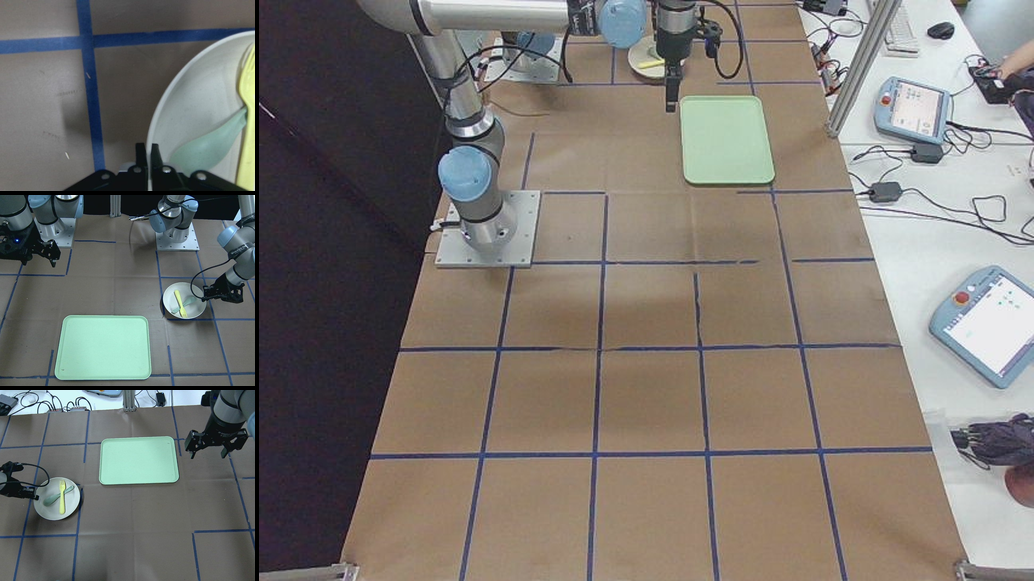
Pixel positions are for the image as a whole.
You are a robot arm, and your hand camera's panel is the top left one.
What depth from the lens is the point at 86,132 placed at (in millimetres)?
181

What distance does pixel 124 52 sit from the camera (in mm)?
171

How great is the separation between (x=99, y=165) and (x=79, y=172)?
2.0 cm

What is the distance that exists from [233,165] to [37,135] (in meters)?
0.21

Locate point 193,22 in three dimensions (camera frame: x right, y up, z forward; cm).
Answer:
(6.4, 7.2, 18.4)

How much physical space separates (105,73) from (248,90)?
14.6 centimetres

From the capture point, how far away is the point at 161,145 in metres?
0.17

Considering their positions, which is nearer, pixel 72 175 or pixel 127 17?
pixel 127 17

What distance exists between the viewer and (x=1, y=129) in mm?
166

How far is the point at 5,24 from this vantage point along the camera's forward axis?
0.506 feet

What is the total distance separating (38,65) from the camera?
0.16 meters

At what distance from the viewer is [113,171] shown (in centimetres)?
19.3

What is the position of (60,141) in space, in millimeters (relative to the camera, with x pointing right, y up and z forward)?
(-67, -45, 178)

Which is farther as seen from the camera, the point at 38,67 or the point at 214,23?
the point at 214,23

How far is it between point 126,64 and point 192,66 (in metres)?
0.06

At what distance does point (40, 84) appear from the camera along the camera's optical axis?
0.17 meters
